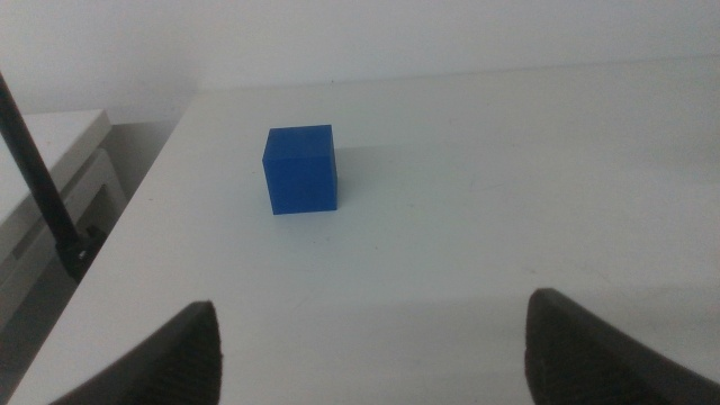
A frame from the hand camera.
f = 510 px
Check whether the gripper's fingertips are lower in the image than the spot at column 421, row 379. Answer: No.
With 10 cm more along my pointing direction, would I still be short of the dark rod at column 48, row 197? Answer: Yes.
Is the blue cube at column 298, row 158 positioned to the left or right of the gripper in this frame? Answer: left
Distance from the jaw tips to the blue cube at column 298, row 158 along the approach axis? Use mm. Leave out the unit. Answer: 254
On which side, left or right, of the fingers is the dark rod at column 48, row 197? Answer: left
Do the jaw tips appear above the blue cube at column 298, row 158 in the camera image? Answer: No.
